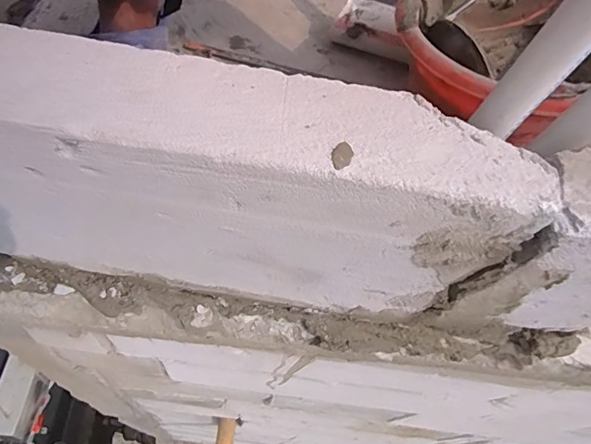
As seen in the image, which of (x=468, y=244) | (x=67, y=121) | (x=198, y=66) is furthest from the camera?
(x=468, y=244)

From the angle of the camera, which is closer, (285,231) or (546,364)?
(285,231)

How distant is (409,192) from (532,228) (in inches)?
3.06

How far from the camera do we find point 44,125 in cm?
21.4

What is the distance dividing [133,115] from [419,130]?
0.166 meters

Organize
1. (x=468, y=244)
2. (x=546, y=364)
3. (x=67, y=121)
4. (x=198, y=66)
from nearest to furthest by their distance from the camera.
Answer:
(x=67, y=121)
(x=198, y=66)
(x=468, y=244)
(x=546, y=364)

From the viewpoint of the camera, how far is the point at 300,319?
408 mm

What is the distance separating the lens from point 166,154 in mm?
229

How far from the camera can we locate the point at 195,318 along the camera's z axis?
391 mm

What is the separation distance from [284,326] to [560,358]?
265mm

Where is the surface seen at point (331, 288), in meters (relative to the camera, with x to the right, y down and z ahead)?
(0.028, 0.055, 0.362)

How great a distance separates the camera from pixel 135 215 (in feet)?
0.944

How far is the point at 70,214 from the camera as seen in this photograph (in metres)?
0.293

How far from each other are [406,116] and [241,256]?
150 mm

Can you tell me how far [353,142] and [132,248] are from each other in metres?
0.194

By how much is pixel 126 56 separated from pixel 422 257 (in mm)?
230

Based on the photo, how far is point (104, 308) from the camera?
372 millimetres

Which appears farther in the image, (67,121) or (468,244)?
(468,244)

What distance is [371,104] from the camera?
269 millimetres

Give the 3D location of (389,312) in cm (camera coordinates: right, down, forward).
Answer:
(8.0, 8.0, 39.4)

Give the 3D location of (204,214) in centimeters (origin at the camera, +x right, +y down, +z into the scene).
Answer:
(-6.1, -0.5, 27.8)

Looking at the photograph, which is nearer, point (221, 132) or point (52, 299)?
point (221, 132)

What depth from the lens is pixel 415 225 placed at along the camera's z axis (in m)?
0.272
